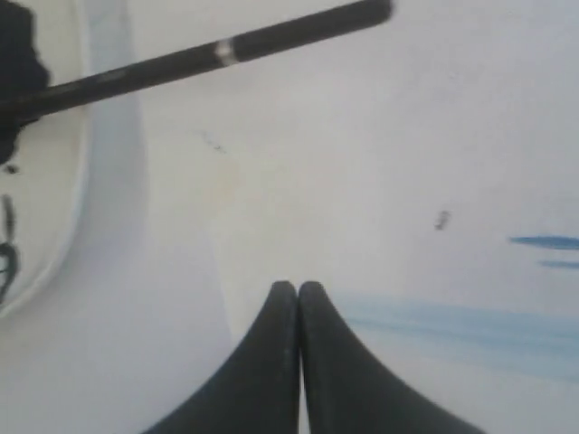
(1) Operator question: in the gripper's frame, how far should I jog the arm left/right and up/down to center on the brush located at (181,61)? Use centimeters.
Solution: It's 4.0 centimeters left and 6.3 centimeters up in the gripper's frame.
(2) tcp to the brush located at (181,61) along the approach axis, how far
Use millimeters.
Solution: 71 millimeters.
